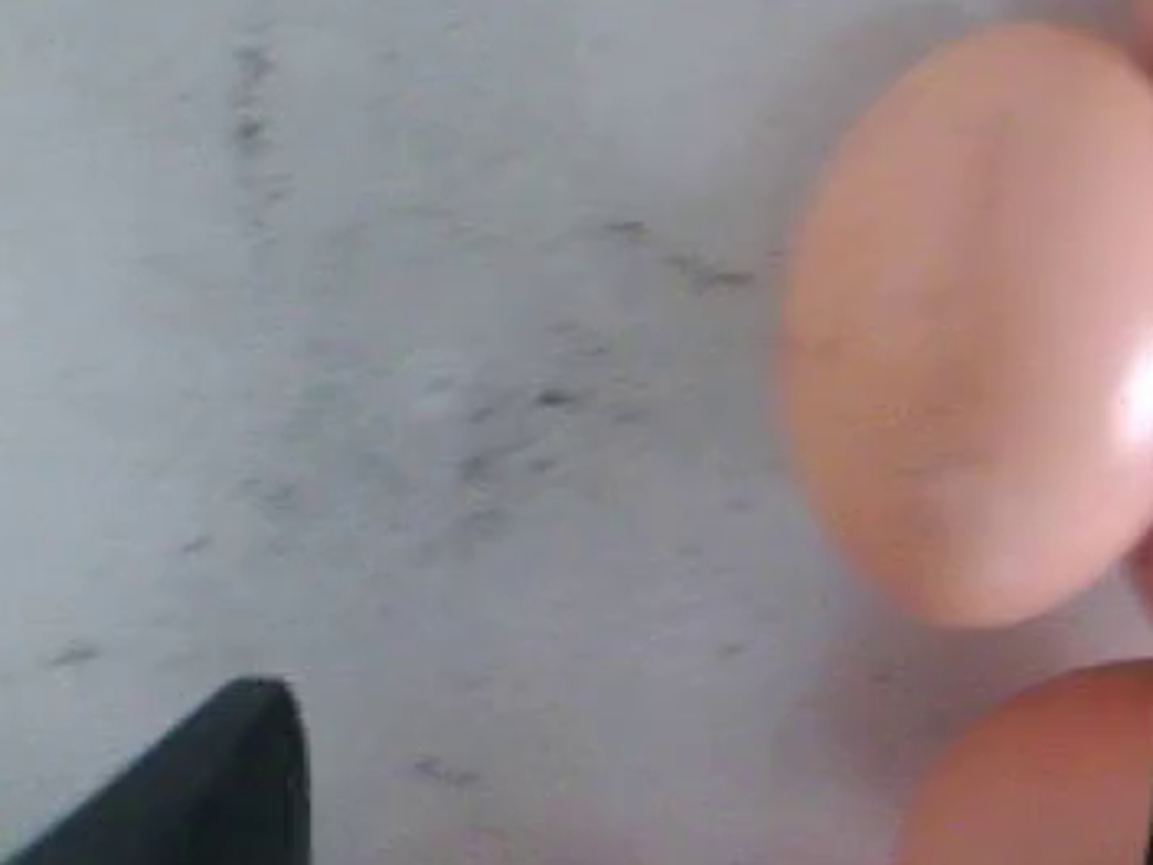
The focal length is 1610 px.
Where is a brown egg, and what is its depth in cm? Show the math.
Position in the image: (1007, 321)
Edge pixels: (1007, 27), (1007, 625)
Size in pixels = 625 − 27 = 598 px
Actual size ≈ 5.4 cm
Depth = focal length × actual size / size in pixels = 1610 × 5.4 / 598 = 14.5 cm
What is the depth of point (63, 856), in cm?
9.0
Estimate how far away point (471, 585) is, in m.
0.180
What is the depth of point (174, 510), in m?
0.174
